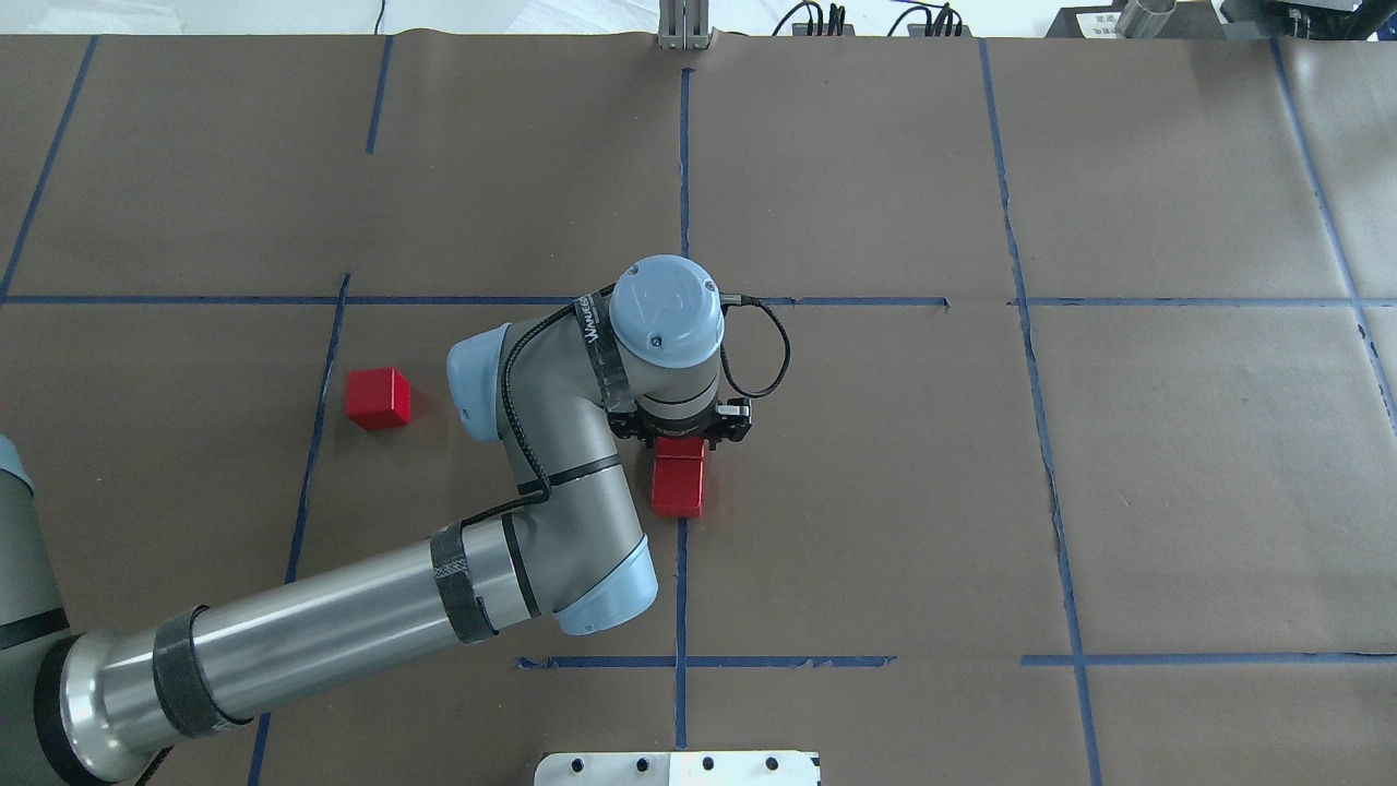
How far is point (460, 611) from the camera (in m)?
0.494
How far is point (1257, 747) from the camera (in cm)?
73.4
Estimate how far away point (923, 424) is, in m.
0.849
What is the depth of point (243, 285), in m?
0.897
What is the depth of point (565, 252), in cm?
92.5
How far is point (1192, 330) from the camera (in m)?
0.890
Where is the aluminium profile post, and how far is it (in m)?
(683, 24), 0.993 m
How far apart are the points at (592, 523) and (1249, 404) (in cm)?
77.0
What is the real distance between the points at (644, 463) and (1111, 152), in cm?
71.8
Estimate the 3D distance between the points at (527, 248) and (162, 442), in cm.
44.9
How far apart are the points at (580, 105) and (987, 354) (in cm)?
59.8
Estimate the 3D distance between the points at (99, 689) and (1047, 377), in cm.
87.4
